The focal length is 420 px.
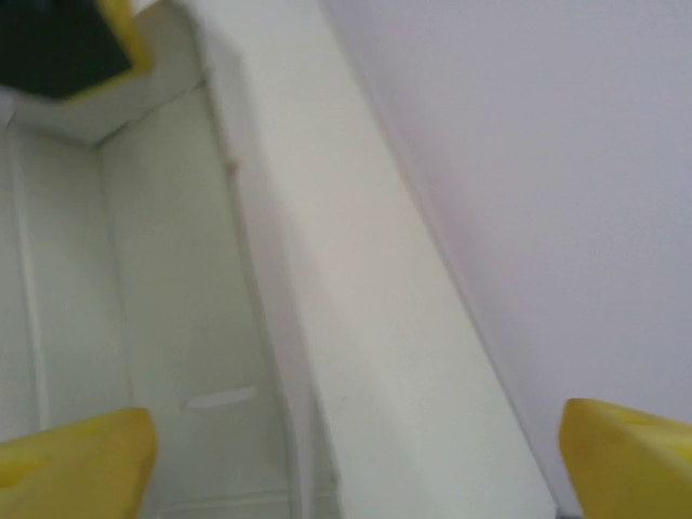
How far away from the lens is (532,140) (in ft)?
1.492

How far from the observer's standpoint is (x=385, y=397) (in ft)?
1.200

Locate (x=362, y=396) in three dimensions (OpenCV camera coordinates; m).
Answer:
(0.012, 0.112, 0.345)

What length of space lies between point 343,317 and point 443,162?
0.852ft

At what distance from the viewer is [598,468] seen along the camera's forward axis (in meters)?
0.081

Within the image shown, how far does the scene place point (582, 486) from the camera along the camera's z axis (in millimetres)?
87

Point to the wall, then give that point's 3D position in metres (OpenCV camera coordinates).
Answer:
(357,357), at (0.008, 0.082, 0.355)

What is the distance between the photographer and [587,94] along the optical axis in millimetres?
417

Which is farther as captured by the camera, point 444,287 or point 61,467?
point 444,287

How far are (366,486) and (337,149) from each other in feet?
0.994

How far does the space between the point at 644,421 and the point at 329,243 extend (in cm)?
30.4

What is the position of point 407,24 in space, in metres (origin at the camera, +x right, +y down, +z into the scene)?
(0.068, -0.272, 0.486)

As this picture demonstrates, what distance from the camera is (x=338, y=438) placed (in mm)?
312

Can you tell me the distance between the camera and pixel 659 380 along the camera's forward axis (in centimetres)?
45.4

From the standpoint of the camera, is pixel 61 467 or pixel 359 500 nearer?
pixel 61 467

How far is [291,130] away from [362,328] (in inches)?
7.39

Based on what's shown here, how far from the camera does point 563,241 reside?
0.466 metres
